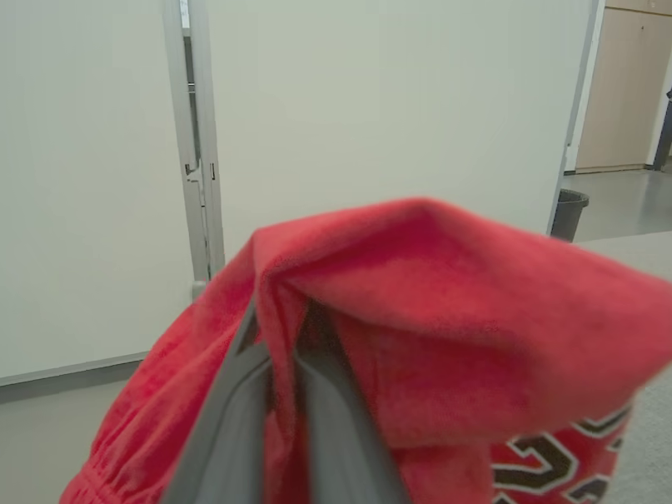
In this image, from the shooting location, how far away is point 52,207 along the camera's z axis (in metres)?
0.729

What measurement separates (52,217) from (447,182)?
0.927 metres

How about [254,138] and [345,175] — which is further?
[345,175]

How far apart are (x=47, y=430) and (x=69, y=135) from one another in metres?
0.604

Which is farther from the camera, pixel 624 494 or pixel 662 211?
pixel 662 211

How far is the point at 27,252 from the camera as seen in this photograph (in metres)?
0.731

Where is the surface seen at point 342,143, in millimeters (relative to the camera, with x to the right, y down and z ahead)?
(13, -247, 948)

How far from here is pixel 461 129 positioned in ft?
3.504

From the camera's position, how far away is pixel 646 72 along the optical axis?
11.595ft

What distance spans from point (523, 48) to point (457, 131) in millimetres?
254

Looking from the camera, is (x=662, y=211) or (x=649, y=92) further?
(x=649, y=92)

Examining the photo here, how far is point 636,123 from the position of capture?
12.008 ft

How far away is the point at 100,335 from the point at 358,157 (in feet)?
2.366

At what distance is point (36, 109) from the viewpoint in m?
0.671

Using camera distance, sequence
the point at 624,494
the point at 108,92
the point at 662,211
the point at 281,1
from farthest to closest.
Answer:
the point at 662,211 → the point at 281,1 → the point at 108,92 → the point at 624,494

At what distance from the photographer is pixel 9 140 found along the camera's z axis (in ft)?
2.183

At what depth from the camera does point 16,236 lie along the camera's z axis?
714 millimetres

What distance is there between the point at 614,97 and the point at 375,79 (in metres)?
3.371

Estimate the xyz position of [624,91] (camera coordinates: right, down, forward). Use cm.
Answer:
(223.0, -125.4, 349.2)

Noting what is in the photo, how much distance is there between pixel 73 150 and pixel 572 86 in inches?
48.35

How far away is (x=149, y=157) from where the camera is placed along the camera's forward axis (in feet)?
2.569

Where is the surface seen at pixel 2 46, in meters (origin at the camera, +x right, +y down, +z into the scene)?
(-0.579, -0.363, 0.621)

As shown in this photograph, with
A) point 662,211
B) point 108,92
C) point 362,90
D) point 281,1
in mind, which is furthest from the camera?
point 662,211
